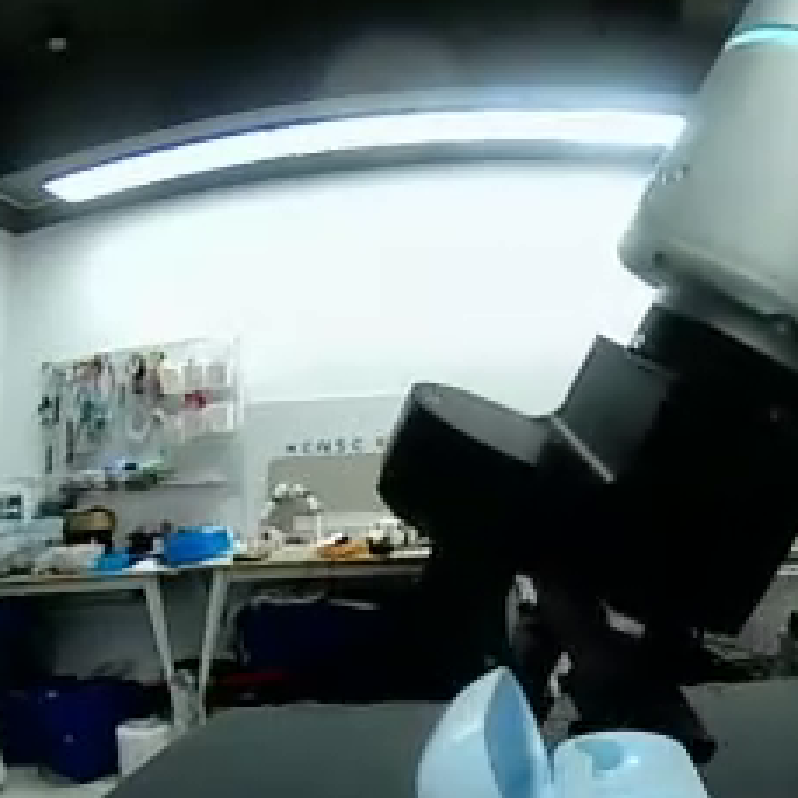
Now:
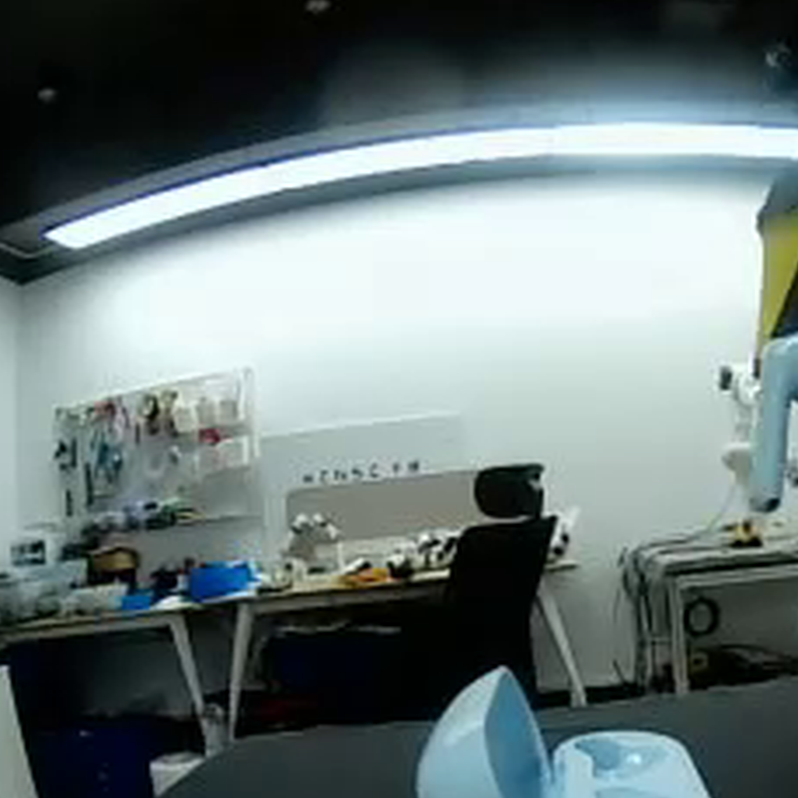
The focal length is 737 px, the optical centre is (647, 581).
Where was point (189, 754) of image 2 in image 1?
[156, 720]
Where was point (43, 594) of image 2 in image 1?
[18, 550]
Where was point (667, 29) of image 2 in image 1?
[685, 22]
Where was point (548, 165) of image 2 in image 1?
[559, 149]
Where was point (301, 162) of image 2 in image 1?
[309, 128]
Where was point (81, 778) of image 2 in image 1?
[47, 739]
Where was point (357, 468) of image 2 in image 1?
[341, 441]
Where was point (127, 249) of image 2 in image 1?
[126, 205]
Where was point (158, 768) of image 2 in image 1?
[125, 733]
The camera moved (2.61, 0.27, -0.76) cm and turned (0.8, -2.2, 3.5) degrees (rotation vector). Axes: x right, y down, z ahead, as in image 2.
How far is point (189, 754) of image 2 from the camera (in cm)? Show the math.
In image 1: (156, 720)
Lens distortion: too large to triangulate
Depth by eye: about 234.1 cm
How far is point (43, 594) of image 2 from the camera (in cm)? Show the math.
In image 1: (18, 550)
Lens distortion: too large to triangulate
Depth by eye: about 238.3 cm
